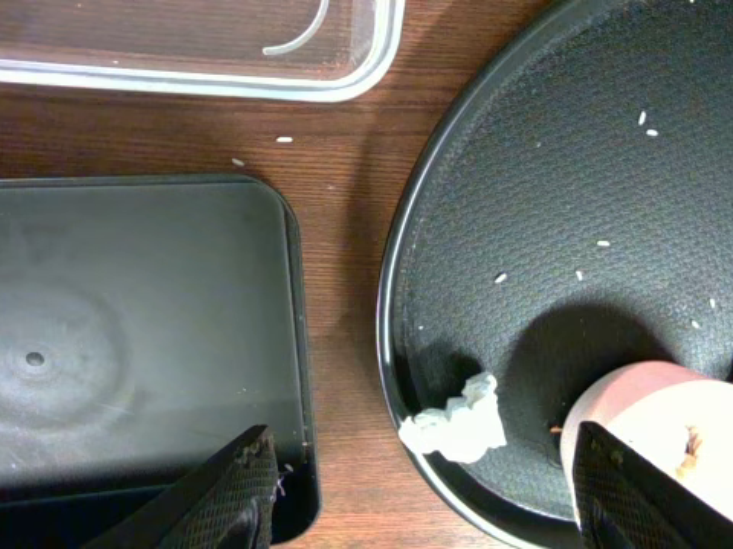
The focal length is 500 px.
Distance from the claw tips to the black tray seen at (544,177) is estimated at 18.5 centimeters.
Distance from the claw tips to the white tissue wad seen at (455,432) is estimated at 17.1 centimeters.
